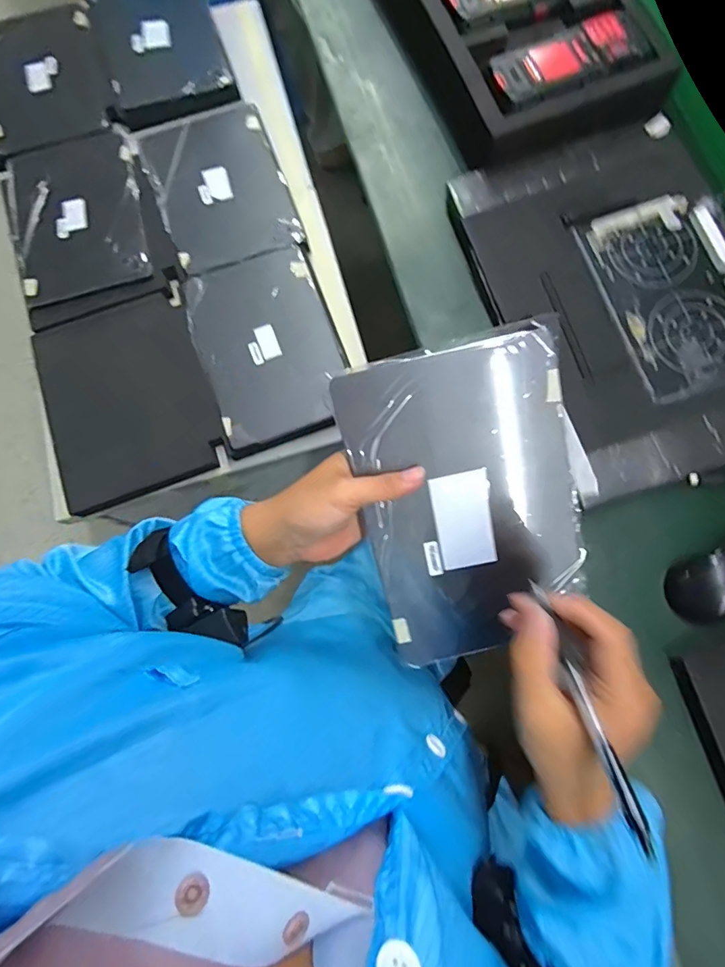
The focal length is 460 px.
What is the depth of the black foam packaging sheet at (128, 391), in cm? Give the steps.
Edge pixels: (93, 313), (152, 492)
Actual size: about 24.7 cm
Size in the image = sqrt((152 - 93)^2 + (492 - 313)^2) = 188 px
Distance from the camera = focal length * actual size / size in the image = 460 * 24.7 / 188 = 60.4 cm
